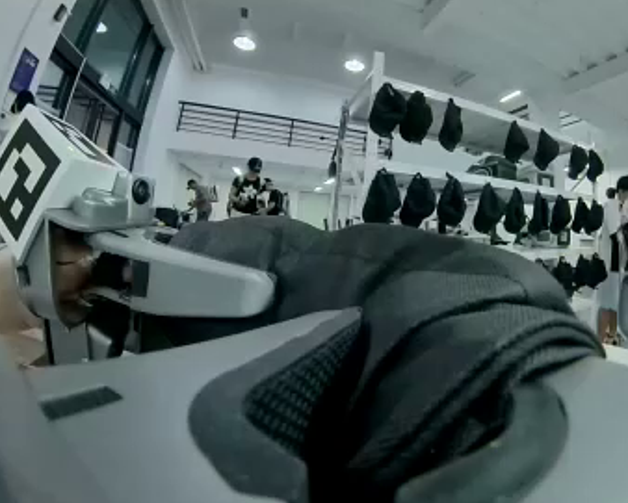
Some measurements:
Estimate the real-world distance between point [300, 195] and point [537, 229]. A rough figure will do.
approximately 23 feet
How far does the camera sit from point [322, 138]? A rough figure will do.
approximately 22 feet
Estimate the camera's range to point [300, 195]. A rough figure will do.
approximately 26 feet
Can you tell me whether point [519, 216] or point [389, 93] is closer to the camera?
point [389, 93]
Give me the range from the camera to point [537, 229]. A rough figure will do.
approximately 4 feet
Answer this for the image: point [155, 273] closer to the camera than point [526, 169]?
yes
